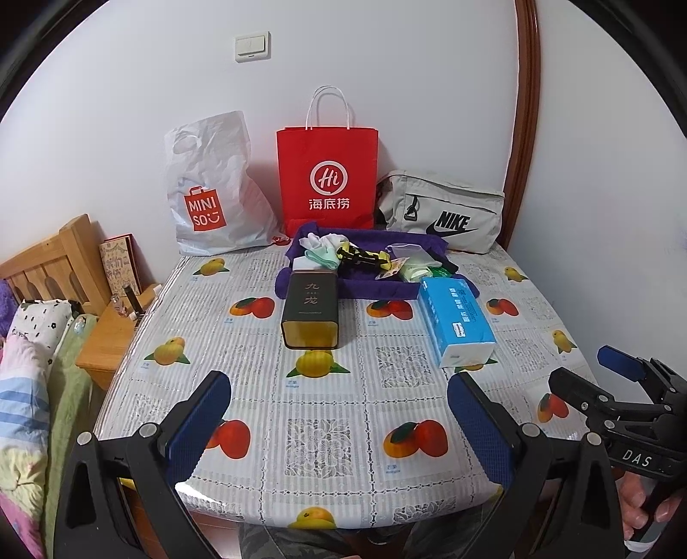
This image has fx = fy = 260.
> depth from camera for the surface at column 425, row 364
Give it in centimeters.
38.1 cm
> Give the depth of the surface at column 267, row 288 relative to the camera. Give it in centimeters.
50.5 cm
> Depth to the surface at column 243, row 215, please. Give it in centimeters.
52.5 cm
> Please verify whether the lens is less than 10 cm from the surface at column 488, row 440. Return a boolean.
True
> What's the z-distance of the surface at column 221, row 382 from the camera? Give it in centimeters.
9.7 cm
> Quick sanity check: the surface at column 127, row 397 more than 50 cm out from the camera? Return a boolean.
False
